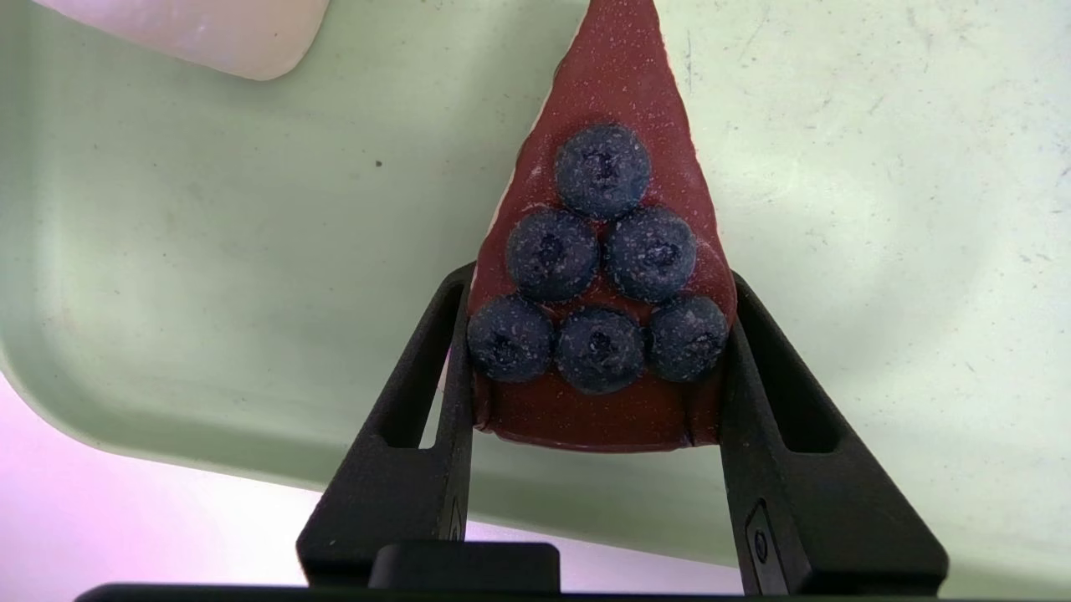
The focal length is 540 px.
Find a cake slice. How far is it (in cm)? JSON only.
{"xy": [600, 308], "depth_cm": 10.0}
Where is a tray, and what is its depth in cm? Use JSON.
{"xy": [243, 218], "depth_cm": 14.2}
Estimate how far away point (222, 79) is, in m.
0.13
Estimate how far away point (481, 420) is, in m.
0.11
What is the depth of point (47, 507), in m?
0.17
